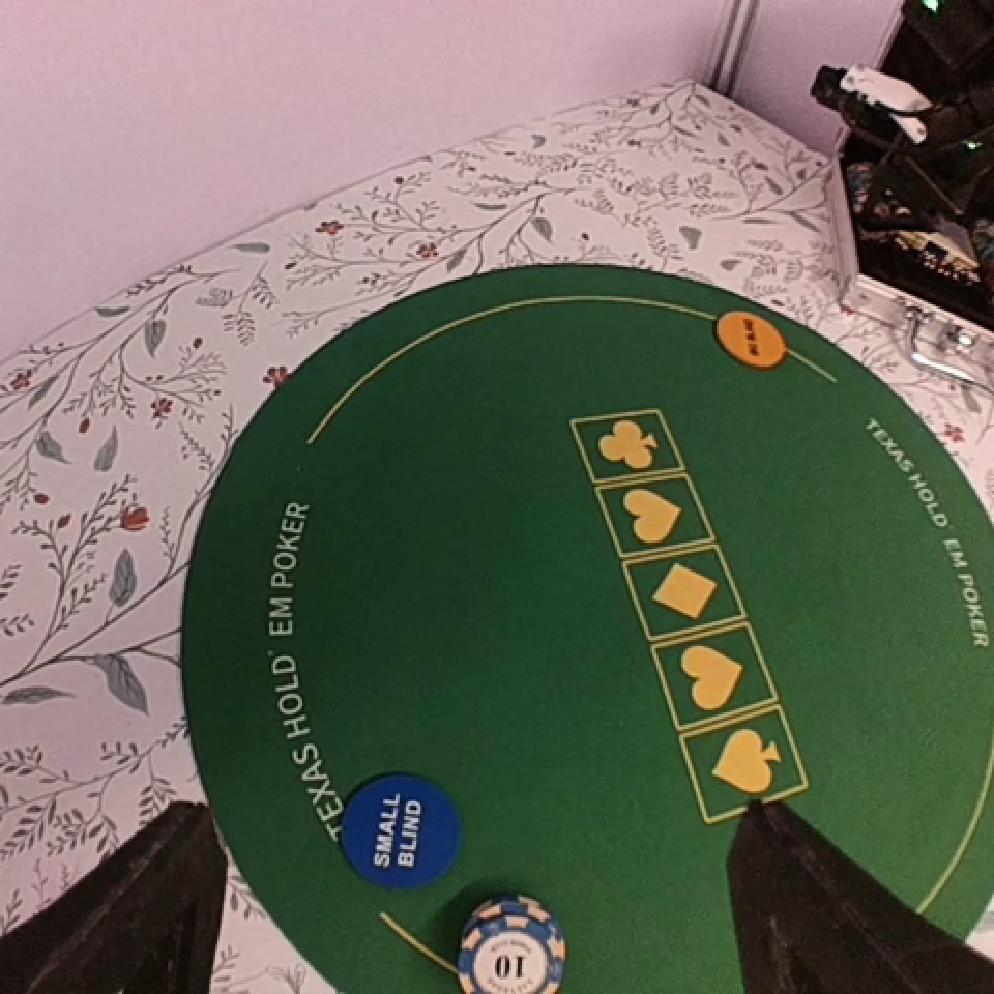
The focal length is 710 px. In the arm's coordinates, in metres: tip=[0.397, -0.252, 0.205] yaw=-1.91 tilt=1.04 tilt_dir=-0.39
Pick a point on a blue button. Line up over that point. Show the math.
Blue button: pixel (400, 823)
Where the gripper would land: (436, 884)
Offset right in the picture ≈ -0.015 m
Offset up in the picture ≈ 0.025 m
Picture right, in the arm's axes = (cos(yaw), sin(yaw)) = (cos(-1.91), sin(-1.91)) = (-0.333, -0.943)
Picture up, in the arm's axes = (-sin(yaw), cos(yaw)) = (0.943, -0.333)
Move = offset right × picture right + offset up × picture up = -0.015 × (-0.333, -0.943) + 0.025 × (0.943, -0.333) = (0.029, 0.006) m
Goal = tip + move = (0.397, -0.252) + (0.029, 0.006) = (0.426, -0.246) m
Distance to move = √(0.029² + 0.006²) = 0.030 m
Lined up before the move (within 0.02 m)? 0.030 ≥ 0.02, so no
